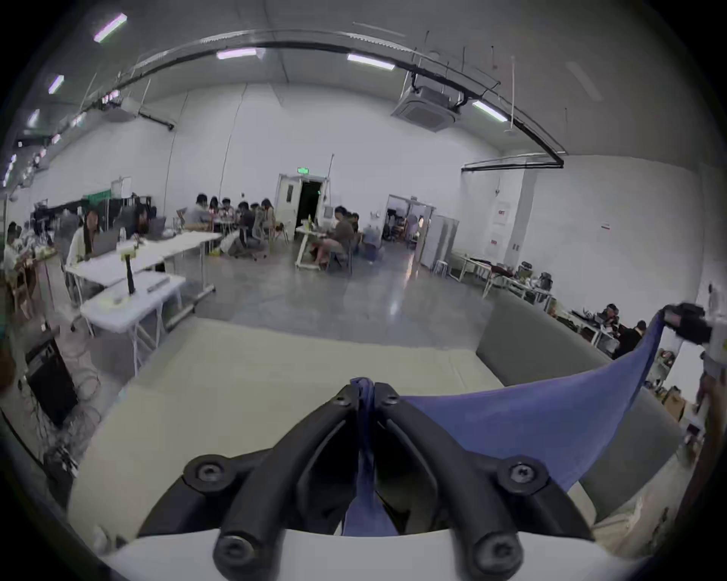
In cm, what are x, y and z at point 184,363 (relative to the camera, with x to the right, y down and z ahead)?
(-85.9, 34.6, 76.3)

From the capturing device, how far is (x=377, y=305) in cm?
333.0

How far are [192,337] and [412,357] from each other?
1.306 m

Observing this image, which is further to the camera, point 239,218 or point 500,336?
point 239,218

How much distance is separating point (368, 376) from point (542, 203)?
8.128 m

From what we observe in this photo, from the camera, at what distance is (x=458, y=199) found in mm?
6620

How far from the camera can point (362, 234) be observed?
6194 millimetres

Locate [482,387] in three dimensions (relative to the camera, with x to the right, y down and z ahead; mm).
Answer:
(701, 569, 1063)

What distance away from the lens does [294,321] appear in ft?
7.721

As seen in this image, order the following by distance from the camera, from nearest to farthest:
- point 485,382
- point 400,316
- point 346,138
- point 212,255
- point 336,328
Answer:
point 485,382 → point 336,328 → point 400,316 → point 212,255 → point 346,138

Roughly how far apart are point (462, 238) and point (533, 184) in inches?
138.18

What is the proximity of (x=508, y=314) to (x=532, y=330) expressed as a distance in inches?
8.67

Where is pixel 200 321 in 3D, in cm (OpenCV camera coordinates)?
(-102.4, 18.8, 109.3)

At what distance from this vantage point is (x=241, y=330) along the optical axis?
1.139 meters

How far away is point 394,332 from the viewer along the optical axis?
2624 millimetres

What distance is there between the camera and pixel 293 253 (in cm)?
512.5

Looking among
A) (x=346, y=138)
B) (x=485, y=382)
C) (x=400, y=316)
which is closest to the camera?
(x=485, y=382)

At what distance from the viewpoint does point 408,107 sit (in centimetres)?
272.0

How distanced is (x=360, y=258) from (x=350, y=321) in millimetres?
3655

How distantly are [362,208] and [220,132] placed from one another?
5.590m

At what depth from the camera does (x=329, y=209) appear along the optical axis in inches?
242.51

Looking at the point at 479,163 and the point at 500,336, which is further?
the point at 479,163

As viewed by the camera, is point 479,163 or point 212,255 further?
point 479,163
